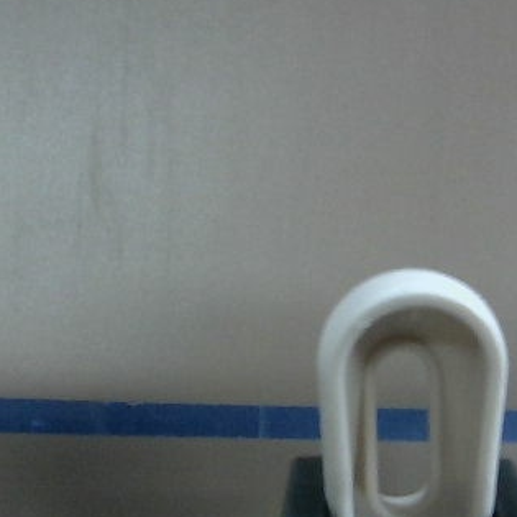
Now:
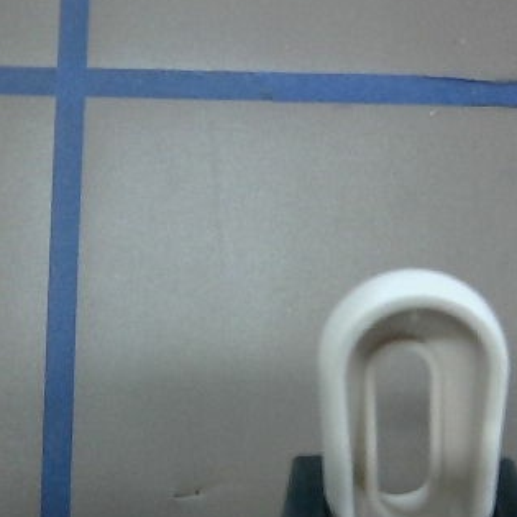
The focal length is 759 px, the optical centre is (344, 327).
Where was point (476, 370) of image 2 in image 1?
moved
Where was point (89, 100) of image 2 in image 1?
out of view
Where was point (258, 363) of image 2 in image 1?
out of view
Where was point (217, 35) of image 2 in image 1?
out of view
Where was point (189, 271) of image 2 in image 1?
out of view
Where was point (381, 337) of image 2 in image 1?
moved
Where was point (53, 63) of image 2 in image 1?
out of view
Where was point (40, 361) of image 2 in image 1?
out of view
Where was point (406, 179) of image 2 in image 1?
out of view
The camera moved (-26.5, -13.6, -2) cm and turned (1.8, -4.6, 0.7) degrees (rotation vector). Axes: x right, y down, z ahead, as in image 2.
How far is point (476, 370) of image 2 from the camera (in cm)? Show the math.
Match in image 1: it moved, so can't triangulate
Depth by eye ≈ 13.6 cm
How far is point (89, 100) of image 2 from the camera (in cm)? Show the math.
Match in image 1: out of view, so can't triangulate
Depth by eye ≈ 26.5 cm
